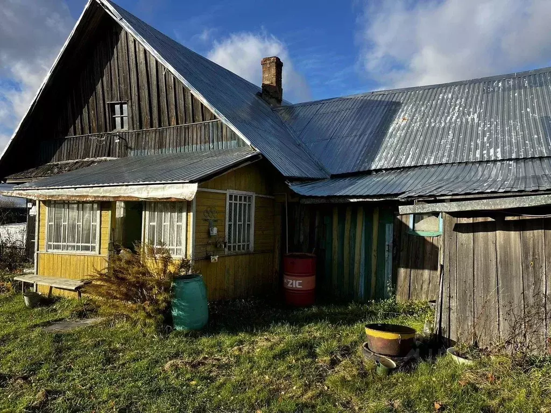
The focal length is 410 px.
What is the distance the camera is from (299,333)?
21.8 feet

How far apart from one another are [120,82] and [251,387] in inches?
373

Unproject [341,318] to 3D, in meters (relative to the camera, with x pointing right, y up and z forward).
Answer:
(1.21, -2.04, 7.54)

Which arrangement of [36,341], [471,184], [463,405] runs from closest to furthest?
1. [463,405]
2. [36,341]
3. [471,184]

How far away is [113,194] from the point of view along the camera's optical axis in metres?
8.01

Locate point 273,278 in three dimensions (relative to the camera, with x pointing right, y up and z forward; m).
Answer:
(-0.06, -1.71, 9.76)

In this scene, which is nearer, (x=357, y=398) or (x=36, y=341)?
(x=357, y=398)

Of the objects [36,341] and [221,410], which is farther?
[36,341]

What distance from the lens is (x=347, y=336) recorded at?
253 inches

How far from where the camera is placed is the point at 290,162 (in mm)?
9984

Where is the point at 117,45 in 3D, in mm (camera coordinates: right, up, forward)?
(-4325, 4413, 11320)

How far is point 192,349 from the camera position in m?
5.99

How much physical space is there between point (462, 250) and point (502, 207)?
37.2 inches

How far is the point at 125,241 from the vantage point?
9977 millimetres

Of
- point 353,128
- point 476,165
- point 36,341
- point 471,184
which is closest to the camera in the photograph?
point 36,341

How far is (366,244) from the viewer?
908cm

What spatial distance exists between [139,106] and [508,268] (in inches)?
378

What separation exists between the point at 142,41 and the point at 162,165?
11.7 feet

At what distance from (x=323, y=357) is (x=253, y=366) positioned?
0.96 m

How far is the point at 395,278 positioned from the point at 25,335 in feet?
22.7

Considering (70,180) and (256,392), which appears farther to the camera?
(70,180)

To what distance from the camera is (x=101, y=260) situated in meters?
9.16

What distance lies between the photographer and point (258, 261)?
30.8ft
